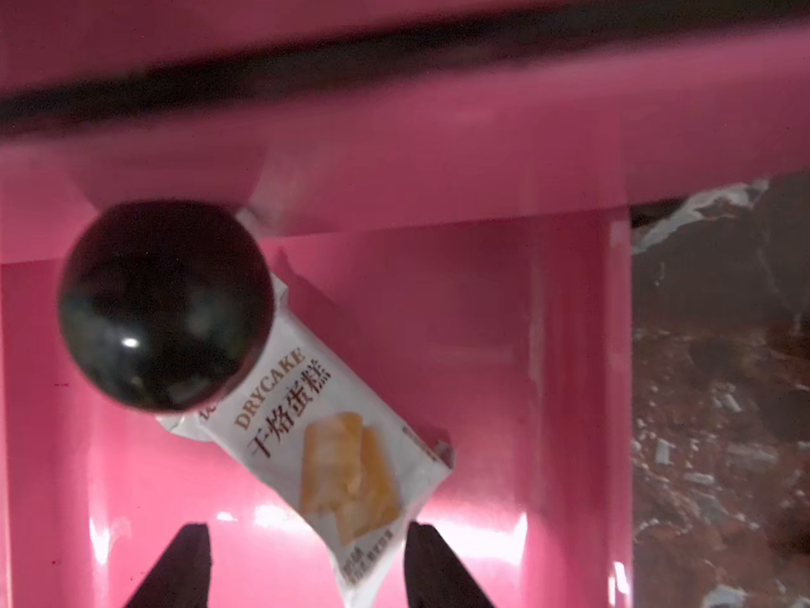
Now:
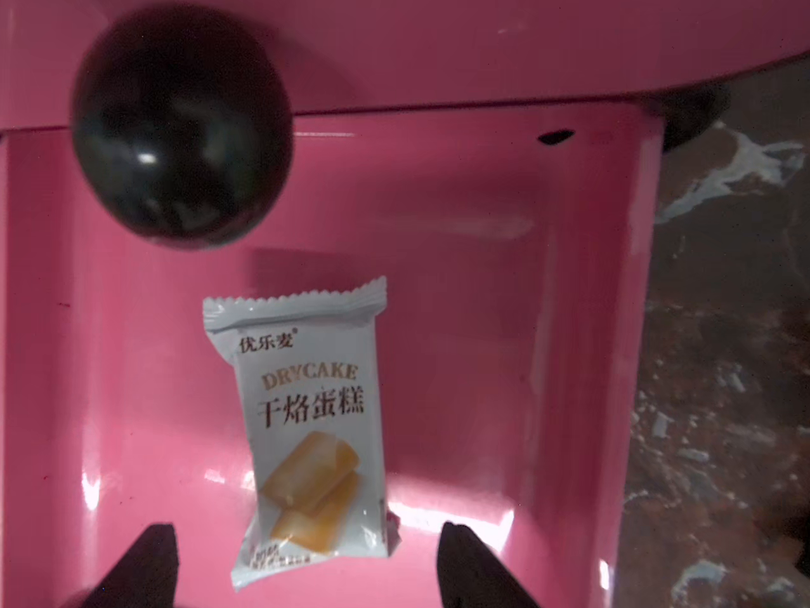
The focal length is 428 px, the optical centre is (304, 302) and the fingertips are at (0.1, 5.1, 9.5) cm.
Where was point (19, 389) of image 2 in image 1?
[22, 479]
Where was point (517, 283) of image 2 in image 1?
[506, 320]
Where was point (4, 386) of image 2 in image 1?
[7, 476]
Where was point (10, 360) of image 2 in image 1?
[11, 453]
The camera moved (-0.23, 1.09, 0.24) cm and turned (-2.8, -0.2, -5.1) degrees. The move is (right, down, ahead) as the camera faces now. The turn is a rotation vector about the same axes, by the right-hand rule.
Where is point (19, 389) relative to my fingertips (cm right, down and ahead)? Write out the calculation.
Match in image 1: (22, 479)
Lens distortion: small, but non-square pixels can throw off triangulation
Estimated depth ≈ 13.4 cm
Right of the camera = (x − centre x) × depth / focal length = (19 − 304) × 13.4 / 428 = -8.9 cm
Down from the camera = (y − centre y) × depth / focal length = (389 − 302) × 13.4 / 428 = 2.7 cm
Offset = (right, down, depth) − fingertips = (-8.9, 2.7, 13.4) − (0.1, 5.1, 9.5) = (-9.0, -2.4, 3.9) cm
Is that point where the fingertips would close? no
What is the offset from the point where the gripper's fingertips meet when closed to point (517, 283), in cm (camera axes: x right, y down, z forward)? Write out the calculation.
Match in image 1: (506, 320)
Lens distortion: small, but non-square pixels can throw off triangulation
Estimated depth ≈ 13.4 cm
Right of the camera = (x − centre x) × depth / focal length = (517 − 304) × 13.4 / 428 = 6.7 cm
Down from the camera = (y − centre y) × depth / focal length = (283 − 302) × 13.4 / 428 = -0.6 cm
Offset = (right, down, depth) − fingertips = (6.7, -0.6, 13.4) − (0.1, 5.1, 9.5) = (6.6, -5.7, 3.9) cm
Is that point where the fingertips would close? no
